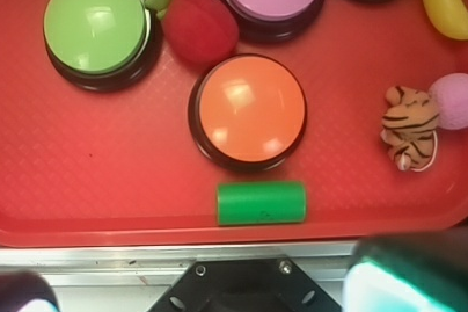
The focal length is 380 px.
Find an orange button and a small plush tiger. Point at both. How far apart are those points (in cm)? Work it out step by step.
Orange button: at (251, 107), depth ≈ 26.1 cm
Small plush tiger: at (411, 123), depth ≈ 25.1 cm
Difference across the image ≈ 10.7 cm
Depth difference = 26.1 - 25.1 = 1.0 cm
Distance = sqrt(difference across the image^2 + depth difference^2) = sqrt(10.7^2 + 1.0^2) = 10.7 cm
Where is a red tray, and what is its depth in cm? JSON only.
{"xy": [11, 189], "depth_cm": 29.3}
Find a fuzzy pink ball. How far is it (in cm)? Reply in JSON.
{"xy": [460, 101], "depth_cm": 25.9}
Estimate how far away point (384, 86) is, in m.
0.295
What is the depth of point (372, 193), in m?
0.293
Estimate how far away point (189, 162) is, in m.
0.294
